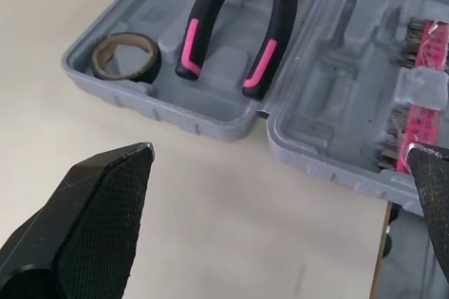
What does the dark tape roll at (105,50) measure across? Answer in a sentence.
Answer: The breadth of the dark tape roll at (105,50) is about 42 mm.
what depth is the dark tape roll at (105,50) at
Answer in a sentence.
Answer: The range from the camera to the dark tape roll at (105,50) is 232 mm.
